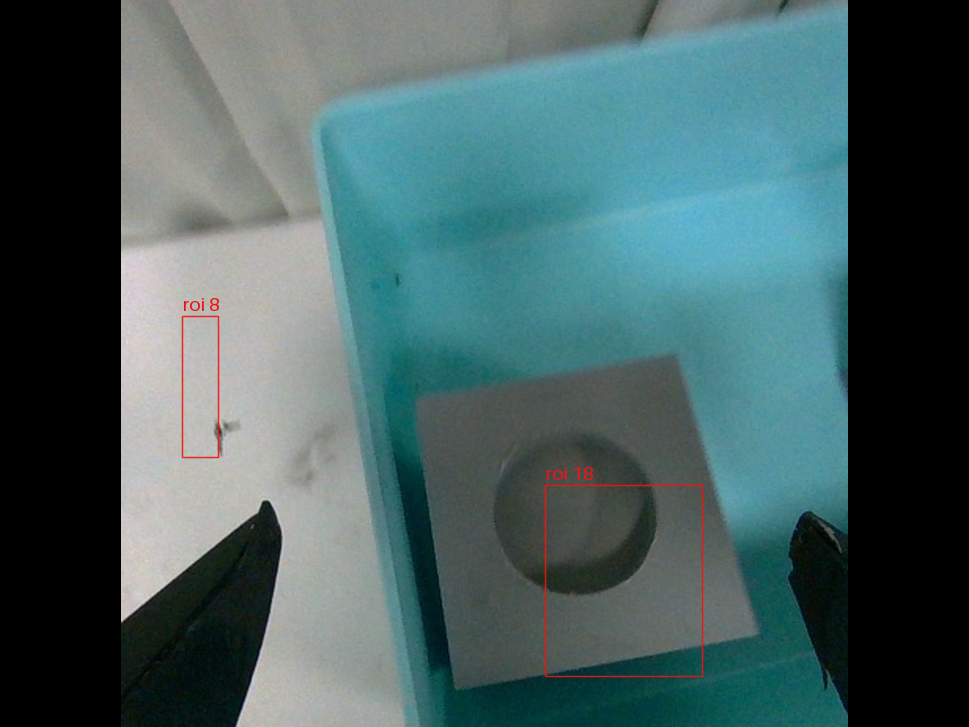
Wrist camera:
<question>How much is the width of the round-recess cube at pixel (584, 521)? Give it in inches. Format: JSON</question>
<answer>{"answer_in": 3.4}</answer>
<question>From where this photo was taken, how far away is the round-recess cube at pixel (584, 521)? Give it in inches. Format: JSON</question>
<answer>{"answer_in": 8.0}</answer>
